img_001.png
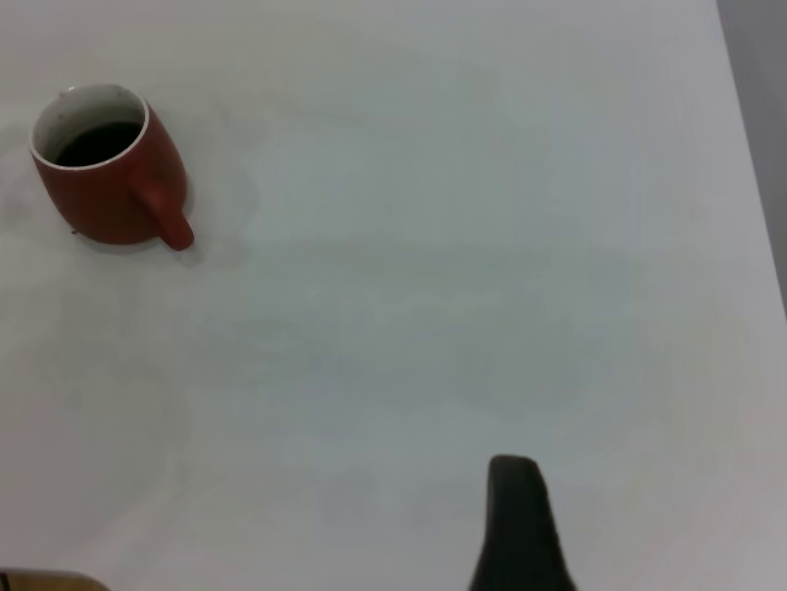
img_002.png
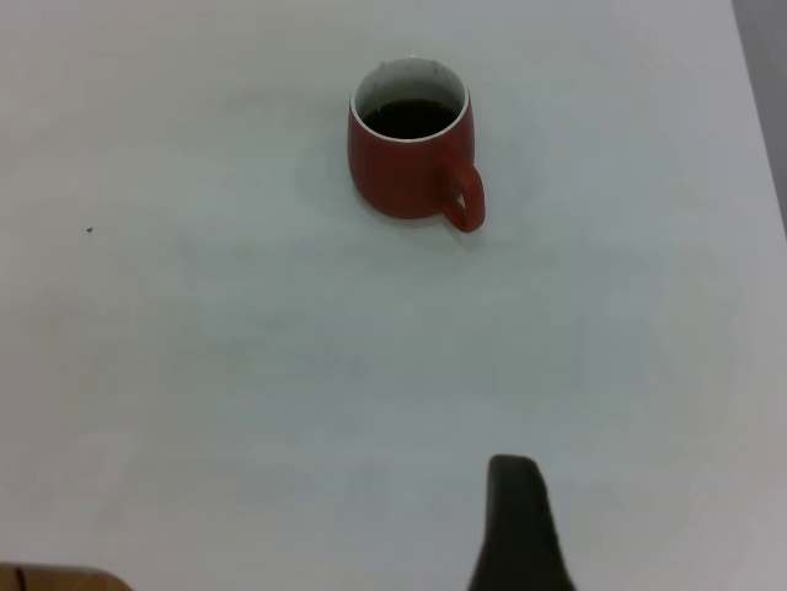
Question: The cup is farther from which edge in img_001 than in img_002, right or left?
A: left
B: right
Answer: B

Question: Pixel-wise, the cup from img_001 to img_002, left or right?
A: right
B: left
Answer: A

